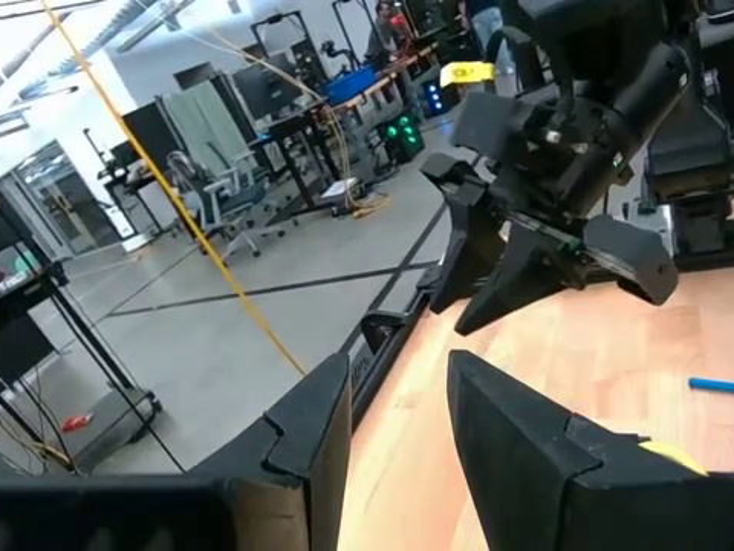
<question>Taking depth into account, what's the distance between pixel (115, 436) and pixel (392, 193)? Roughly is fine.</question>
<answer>Approx. 2.9 meters</answer>
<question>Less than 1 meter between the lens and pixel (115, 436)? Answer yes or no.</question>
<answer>No</answer>
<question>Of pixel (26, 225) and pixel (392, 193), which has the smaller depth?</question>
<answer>Pixel (26, 225)</answer>
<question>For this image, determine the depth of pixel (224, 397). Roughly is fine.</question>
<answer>Approx. 2.5 meters</answer>
